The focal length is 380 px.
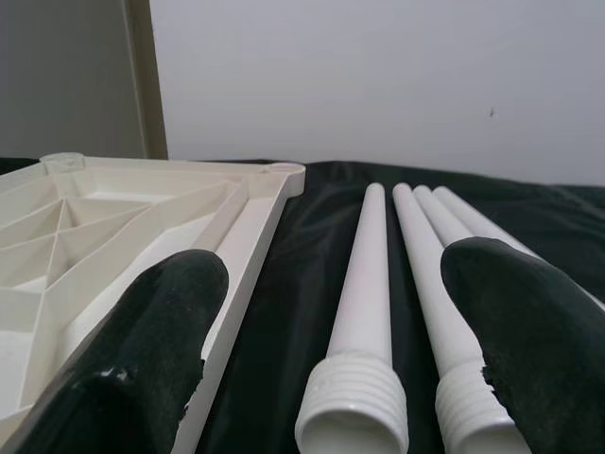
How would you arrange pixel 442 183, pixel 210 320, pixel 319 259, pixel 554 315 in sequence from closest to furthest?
pixel 554 315
pixel 210 320
pixel 319 259
pixel 442 183

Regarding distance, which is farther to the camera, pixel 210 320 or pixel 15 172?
pixel 15 172

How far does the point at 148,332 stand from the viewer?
0.063 metres

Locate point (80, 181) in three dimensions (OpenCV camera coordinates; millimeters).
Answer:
(-267, -50, 460)

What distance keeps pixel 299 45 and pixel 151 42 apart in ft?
0.760

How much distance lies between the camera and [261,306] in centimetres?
26.8

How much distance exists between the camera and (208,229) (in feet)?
1.062

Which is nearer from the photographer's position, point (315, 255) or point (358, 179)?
point (315, 255)

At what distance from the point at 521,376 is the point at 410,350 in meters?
0.160

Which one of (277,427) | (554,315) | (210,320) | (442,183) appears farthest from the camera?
(442,183)

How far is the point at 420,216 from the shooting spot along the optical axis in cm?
36.3

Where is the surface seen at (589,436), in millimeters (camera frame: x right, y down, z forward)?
(46, 34, 62)

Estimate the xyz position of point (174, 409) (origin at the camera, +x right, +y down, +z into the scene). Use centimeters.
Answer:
(-2.3, 3.3, 6.7)

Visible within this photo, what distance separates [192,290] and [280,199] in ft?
1.030

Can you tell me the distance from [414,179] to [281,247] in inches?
12.14

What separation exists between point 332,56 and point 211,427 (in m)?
0.544

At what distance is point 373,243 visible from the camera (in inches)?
11.73

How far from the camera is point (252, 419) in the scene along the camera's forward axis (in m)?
0.185

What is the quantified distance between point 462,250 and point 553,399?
0.123 feet

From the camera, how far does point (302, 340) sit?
0.768 feet

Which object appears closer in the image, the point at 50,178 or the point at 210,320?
the point at 210,320

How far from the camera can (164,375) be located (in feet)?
0.211

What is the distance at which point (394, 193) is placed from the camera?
0.466 meters
